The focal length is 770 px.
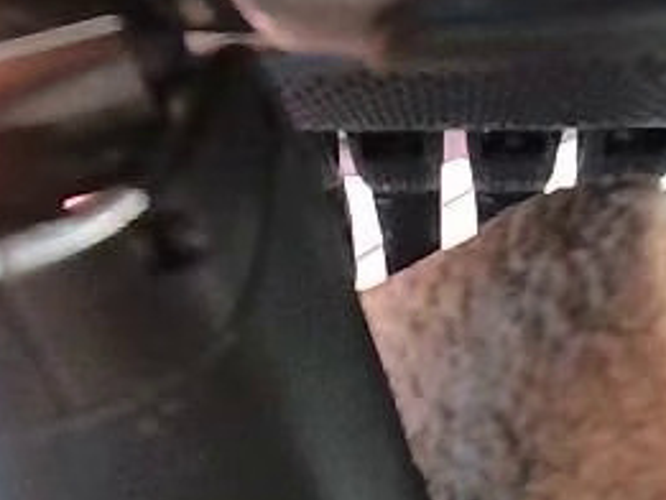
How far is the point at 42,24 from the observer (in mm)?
57

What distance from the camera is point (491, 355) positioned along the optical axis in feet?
0.294

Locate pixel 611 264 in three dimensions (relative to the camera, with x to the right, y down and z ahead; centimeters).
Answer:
(3.1, 0.1, 8.5)

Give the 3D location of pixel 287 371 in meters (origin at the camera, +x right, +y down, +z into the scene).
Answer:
(-0.004, 0.010, 0.063)

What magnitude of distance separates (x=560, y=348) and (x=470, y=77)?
0.033 m

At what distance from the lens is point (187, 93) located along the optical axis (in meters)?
0.059

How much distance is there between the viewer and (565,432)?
8.3 centimetres

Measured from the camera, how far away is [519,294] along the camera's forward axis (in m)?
0.090

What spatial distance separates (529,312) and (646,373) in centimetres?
1.5

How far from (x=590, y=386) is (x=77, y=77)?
0.058m

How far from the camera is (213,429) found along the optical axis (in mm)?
61

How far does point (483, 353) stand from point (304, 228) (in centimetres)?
3.5

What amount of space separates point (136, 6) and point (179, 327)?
0.022 meters

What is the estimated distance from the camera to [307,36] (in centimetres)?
6.0

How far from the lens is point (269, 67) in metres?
0.067

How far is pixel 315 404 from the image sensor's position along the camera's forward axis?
0.215ft

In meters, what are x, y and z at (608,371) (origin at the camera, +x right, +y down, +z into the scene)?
(0.030, 0.013, 0.081)
